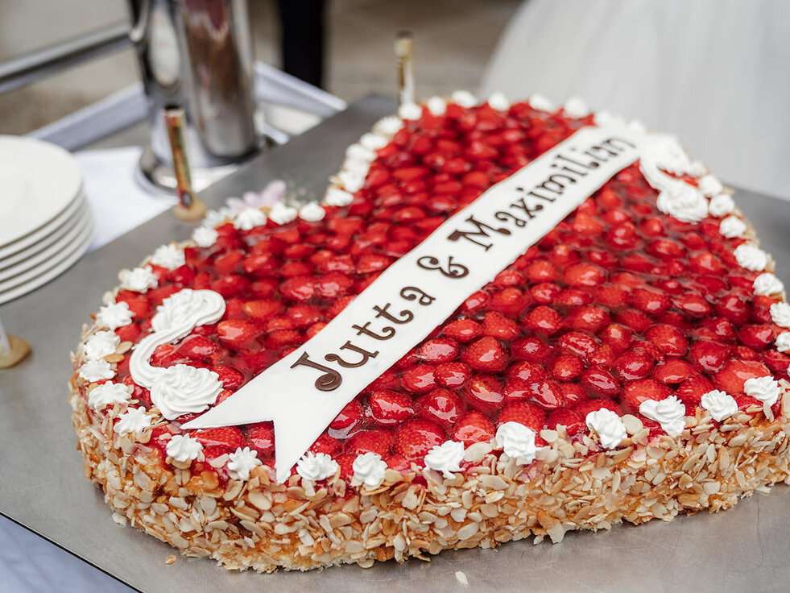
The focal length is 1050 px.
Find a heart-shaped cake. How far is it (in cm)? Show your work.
Location: (470, 376)
Edge pixels: (76, 405), (783, 300)
Size in pixels = sqrt((783 - 76)^2 + (405 - 300)^2) = 715 px
Real size: about 45.9 cm
Distance from the camera = focal length * real size / size in pixels = 1050 * 45.9 / 715 = 67.4 cm
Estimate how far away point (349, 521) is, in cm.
61.4
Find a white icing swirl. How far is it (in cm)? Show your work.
Location: (172, 330)
Edge pixels: (139, 383), (203, 290)
Size in pixels = sqrt((203 - 139)^2 + (383 - 290)^2) = 113 px
Real size: about 7.5 cm
Distance from the camera = focal length * real size / size in pixels = 1050 * 7.5 / 113 = 69.7 cm
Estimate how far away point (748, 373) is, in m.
0.667
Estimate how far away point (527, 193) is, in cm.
81.5
